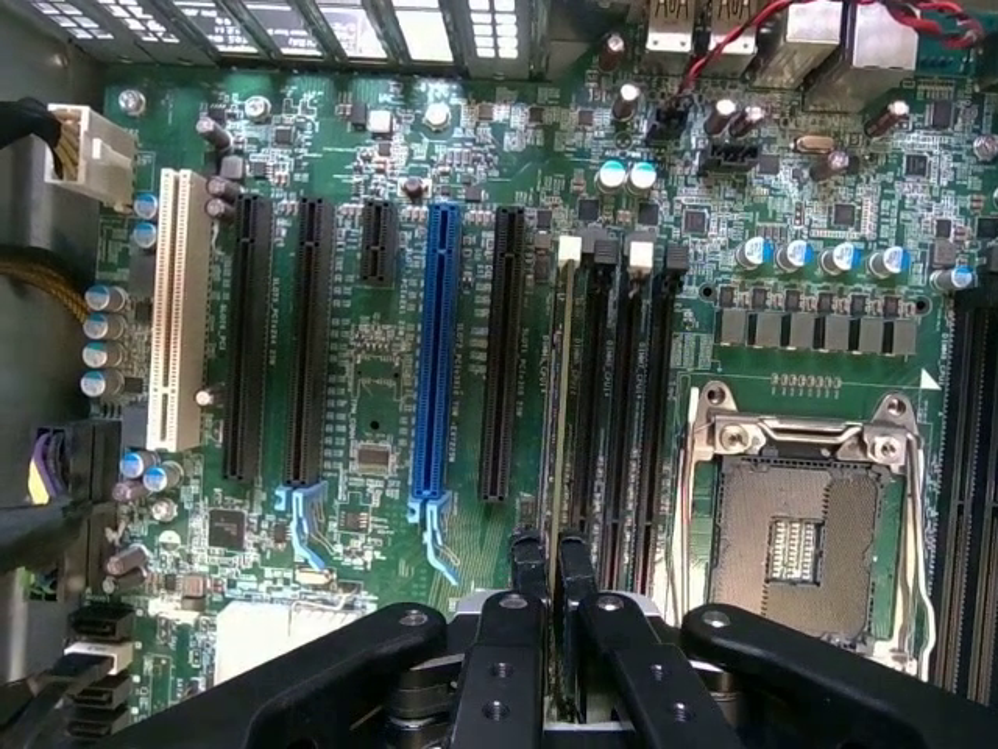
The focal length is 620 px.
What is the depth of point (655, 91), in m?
0.19
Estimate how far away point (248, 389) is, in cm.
19.2
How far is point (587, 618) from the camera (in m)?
0.11
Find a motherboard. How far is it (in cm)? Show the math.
Position in the image: (414, 320)
Endpoints: (88, 390), (951, 347)
Size in pixels = √((951 − 88)² + (390 − 347)²) = 864 px
Physical size ≈ 27.1 cm
Depth = focal length × physical size / size in pixels = 620 × 27.1 / 864 = 19.4 cm
